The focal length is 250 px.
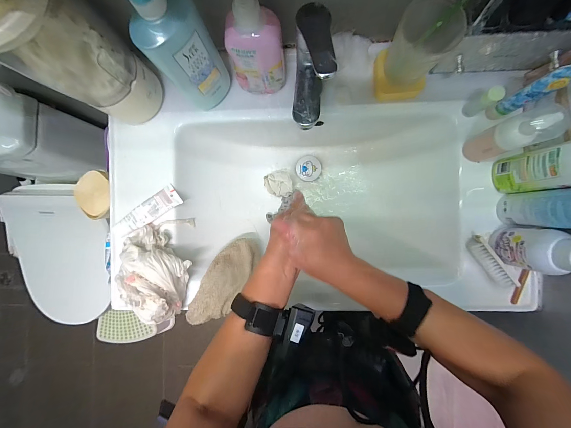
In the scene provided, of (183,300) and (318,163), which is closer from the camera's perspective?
(183,300)

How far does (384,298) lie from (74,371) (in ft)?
7.35

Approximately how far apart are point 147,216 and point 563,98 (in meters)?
0.73

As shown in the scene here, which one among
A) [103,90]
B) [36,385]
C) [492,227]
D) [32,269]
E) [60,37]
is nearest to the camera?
[60,37]

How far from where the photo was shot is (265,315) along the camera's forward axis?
12.49 inches

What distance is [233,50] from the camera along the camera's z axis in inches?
14.02

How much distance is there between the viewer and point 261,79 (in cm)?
42.4

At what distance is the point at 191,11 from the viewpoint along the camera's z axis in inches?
11.94

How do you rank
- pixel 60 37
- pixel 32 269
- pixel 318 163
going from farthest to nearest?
pixel 32 269 > pixel 318 163 > pixel 60 37

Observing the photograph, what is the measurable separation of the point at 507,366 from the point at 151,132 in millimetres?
647

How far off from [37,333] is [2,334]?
160mm

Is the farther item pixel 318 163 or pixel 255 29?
pixel 318 163

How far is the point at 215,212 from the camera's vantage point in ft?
1.88

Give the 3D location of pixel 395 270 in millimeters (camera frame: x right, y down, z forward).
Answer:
(234, 120, 524)

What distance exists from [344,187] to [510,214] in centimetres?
32.0

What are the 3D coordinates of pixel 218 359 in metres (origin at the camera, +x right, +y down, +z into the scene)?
(-0.080, 0.173, 0.293)

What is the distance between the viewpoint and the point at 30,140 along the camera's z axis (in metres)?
0.61

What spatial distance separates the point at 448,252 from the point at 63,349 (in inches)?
87.95

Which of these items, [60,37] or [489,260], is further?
[489,260]

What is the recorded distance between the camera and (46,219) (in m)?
0.90

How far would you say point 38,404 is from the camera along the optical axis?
1.52 m

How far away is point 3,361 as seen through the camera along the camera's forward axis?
1425 mm

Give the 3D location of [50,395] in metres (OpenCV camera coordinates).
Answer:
(-1.486, 1.148, 1.555)
